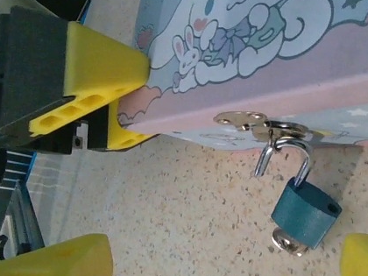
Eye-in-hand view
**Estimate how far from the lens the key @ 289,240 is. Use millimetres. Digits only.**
160

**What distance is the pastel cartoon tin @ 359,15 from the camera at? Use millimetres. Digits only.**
77

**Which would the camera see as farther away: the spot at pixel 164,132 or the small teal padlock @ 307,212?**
spot at pixel 164,132

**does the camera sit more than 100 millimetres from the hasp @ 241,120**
Yes

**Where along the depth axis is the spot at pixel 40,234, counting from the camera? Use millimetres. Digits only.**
511

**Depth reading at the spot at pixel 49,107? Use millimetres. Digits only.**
154

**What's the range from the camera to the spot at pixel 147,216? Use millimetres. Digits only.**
284

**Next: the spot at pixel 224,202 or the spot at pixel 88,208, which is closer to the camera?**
spot at pixel 224,202

